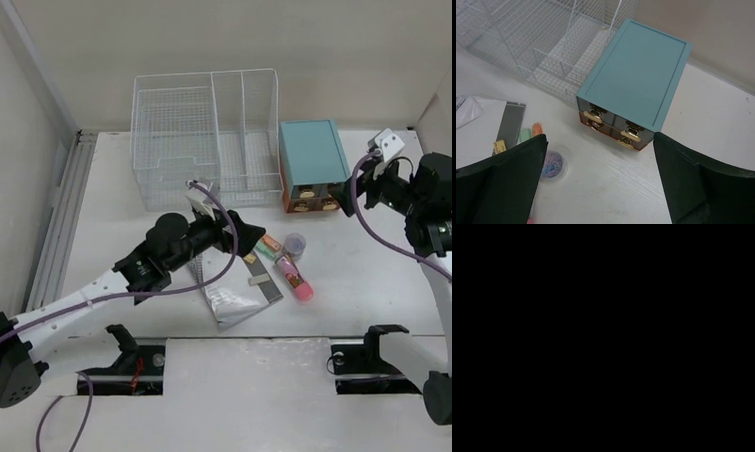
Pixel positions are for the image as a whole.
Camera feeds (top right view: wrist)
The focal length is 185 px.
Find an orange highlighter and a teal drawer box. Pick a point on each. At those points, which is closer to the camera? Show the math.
Orange highlighter: pixel (538, 128), depth ≈ 44.7 cm
Teal drawer box: pixel (636, 70), depth ≈ 36.7 cm
Comparison: 36.7 < 44.7
Closer to the camera: teal drawer box
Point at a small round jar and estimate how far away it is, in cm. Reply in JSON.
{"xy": [553, 165], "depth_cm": 38.2}
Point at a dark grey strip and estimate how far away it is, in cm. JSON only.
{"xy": [509, 123], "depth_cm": 45.7}
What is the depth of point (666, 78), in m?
0.364
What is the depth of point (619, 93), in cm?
34.3
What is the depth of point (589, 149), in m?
0.444
